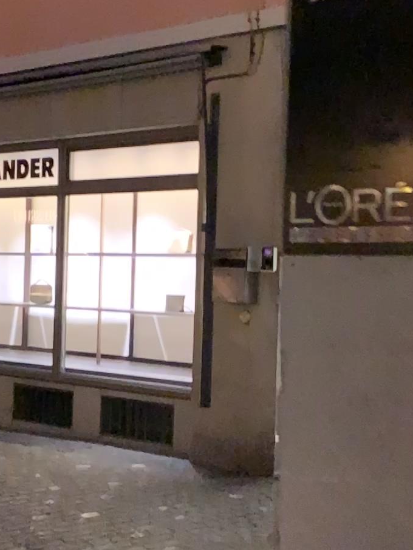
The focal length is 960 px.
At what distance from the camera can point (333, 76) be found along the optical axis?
1.48 meters

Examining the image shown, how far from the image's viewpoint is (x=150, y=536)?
16.3 feet

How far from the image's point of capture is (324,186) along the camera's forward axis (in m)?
1.48

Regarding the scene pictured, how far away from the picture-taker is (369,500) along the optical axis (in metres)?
1.44

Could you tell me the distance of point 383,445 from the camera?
143 centimetres

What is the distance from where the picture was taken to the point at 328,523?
148cm

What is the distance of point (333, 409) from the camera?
1.48 meters

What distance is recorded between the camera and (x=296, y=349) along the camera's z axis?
151cm
